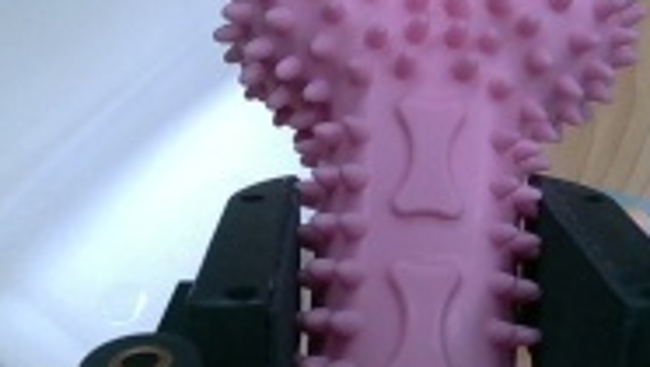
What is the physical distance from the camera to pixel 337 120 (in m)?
0.084

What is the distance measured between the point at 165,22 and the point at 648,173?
0.814 ft

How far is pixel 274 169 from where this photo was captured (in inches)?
14.21

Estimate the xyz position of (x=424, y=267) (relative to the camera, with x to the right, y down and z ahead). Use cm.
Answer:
(1.0, 0.9, 7.9)

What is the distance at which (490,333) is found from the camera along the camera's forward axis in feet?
0.259

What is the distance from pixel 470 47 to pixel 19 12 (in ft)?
0.869

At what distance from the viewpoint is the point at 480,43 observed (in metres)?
0.084

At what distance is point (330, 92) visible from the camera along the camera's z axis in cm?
8.5

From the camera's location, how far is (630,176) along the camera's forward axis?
369 millimetres

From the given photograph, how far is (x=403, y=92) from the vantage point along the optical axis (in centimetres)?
8.3

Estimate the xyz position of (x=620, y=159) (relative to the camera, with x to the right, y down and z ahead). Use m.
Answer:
(0.147, -0.012, 0.374)

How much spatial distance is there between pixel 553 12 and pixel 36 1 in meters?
0.270

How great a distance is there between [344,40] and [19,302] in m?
0.280

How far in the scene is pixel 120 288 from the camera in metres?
0.328

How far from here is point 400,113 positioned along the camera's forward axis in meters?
0.082

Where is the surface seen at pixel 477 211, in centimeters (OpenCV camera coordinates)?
(1.6, 0.3, 8.1)
